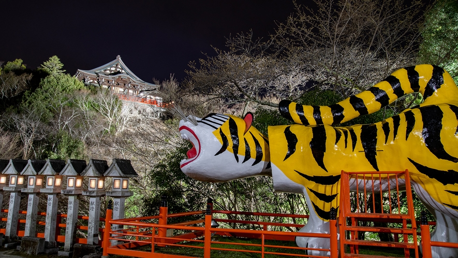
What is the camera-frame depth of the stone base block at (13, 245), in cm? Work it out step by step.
Opposite edges: (3, 246), (19, 244)
Real span across the line of sight ≈ 34.6 cm
Apparent span = sqrt((19 - 3)^2 + (246 - 244)^2) = 16 px
Focal length ≈ 310 px
Depth = focal length * real span / apparent span = 310 * 34.6 / 16 = 670.4 cm
